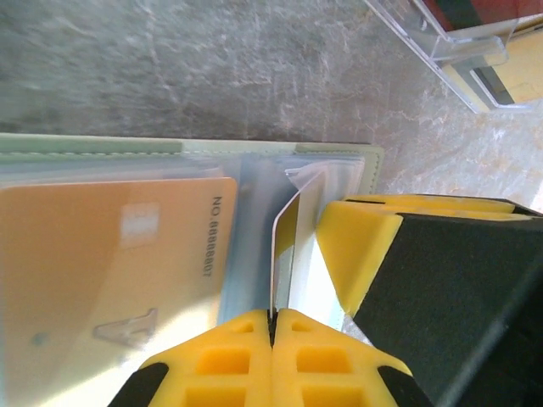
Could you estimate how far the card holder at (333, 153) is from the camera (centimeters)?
about 13.3cm

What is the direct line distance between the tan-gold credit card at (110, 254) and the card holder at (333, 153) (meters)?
about 0.091m

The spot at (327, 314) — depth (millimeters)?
about 168mm

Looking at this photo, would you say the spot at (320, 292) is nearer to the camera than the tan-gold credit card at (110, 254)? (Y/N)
N

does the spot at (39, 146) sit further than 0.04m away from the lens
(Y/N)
Y

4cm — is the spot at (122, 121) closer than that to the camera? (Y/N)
N

